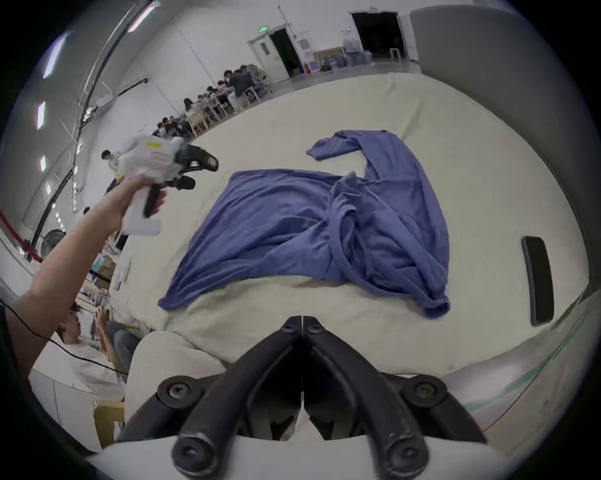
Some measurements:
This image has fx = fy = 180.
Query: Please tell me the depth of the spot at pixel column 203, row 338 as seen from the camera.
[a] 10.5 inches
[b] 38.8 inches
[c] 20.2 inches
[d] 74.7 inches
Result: a
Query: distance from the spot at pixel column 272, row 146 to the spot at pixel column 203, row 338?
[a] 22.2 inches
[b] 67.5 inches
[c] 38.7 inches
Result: a
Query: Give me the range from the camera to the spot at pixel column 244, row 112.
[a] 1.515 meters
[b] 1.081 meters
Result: b
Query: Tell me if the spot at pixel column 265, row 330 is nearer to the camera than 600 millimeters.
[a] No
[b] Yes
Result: b
